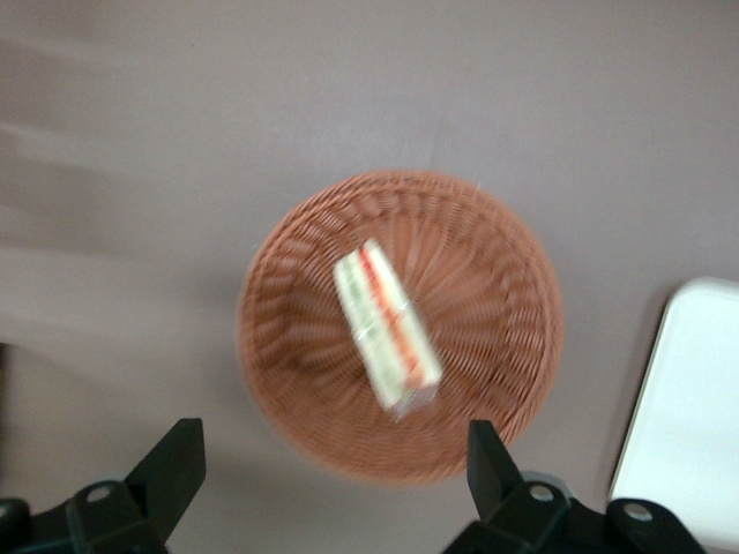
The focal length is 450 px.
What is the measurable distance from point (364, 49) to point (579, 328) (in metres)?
0.344

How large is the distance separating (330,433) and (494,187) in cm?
28.9

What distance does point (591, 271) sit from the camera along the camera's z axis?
1.455 ft

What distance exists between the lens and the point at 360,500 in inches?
19.09

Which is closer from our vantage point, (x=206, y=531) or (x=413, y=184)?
(x=413, y=184)

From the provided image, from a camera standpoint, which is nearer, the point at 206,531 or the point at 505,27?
the point at 505,27

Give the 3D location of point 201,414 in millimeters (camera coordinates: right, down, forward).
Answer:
(-182, 140, 474)

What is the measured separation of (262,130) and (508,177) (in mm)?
241

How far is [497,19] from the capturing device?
41.0 cm

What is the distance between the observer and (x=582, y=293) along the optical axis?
44.7 centimetres

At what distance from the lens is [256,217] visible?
1.447 feet

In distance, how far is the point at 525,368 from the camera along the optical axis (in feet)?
1.369

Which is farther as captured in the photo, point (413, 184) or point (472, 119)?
point (472, 119)

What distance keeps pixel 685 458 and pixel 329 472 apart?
14.80 inches

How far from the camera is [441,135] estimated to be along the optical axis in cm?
42.6

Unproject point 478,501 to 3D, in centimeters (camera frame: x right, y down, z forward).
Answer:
(3.1, 6.5, 13.2)

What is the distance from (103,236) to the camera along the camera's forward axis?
0.447m

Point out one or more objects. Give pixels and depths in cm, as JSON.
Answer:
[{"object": "sandwich", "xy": [387, 339], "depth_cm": 35.2}, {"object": "tray", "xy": [693, 417], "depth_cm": 46.2}, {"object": "basket", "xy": [290, 313], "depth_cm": 44.0}]
